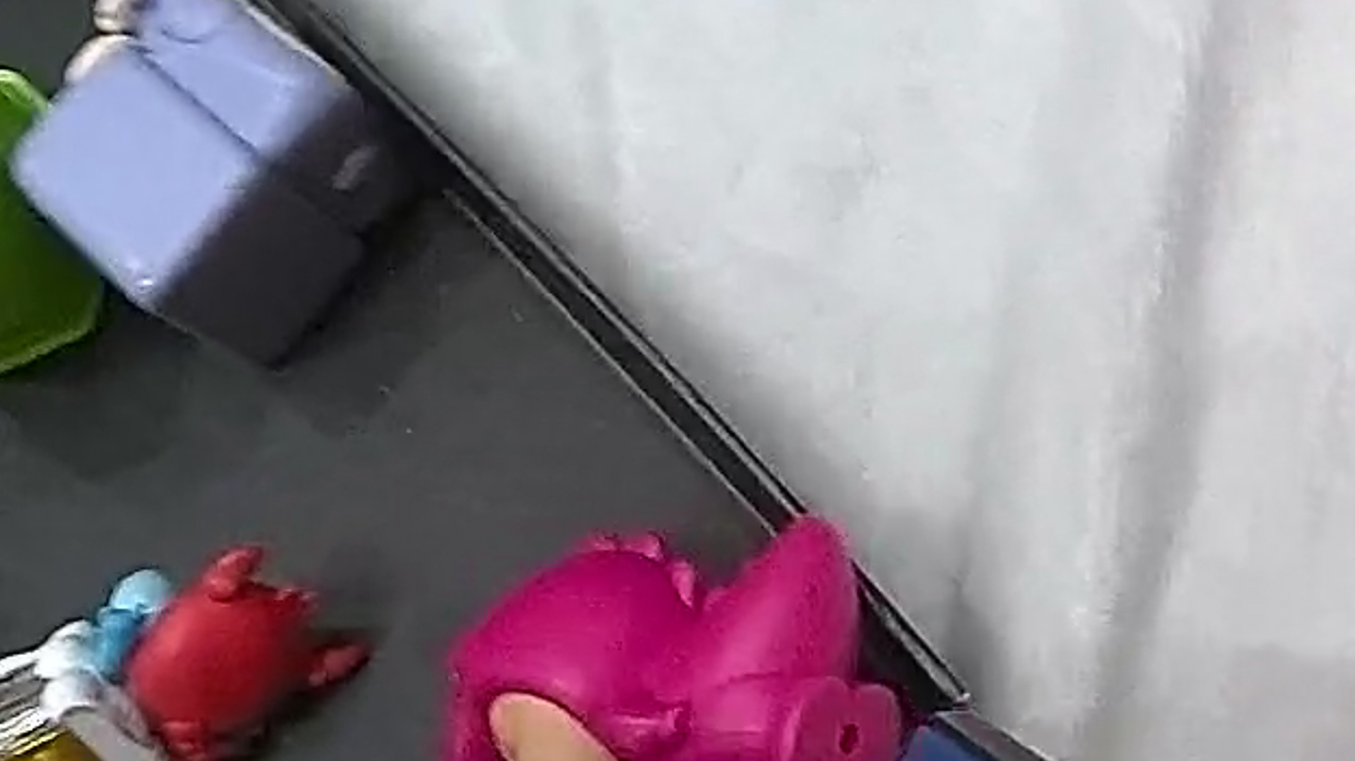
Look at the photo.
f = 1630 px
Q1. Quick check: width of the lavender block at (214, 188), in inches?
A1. Around 2.1 inches, I'd say.

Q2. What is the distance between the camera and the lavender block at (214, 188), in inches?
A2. Looks like 8.5 inches.

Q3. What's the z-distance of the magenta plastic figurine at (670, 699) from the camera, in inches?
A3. Close to 7.1 inches.

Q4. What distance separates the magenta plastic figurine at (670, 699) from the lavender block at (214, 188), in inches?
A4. The distance is about 3.6 inches.

